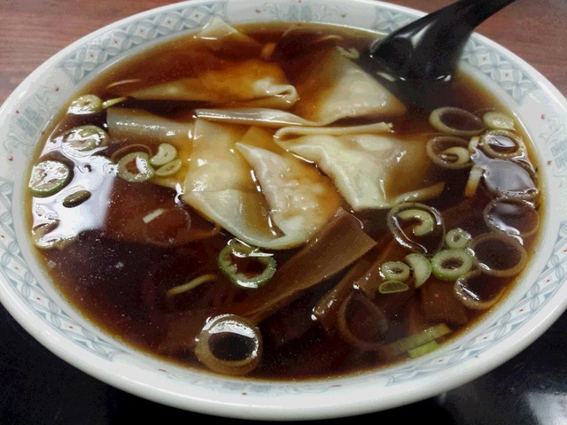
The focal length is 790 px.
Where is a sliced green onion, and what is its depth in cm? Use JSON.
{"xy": [414, 341], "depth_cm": 23.6}
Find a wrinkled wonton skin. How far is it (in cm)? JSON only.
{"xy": [366, 163], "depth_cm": 28.4}
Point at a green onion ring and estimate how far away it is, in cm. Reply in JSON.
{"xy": [455, 116], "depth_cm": 30.9}
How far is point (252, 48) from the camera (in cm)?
34.2
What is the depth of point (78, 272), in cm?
24.9
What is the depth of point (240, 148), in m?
0.287
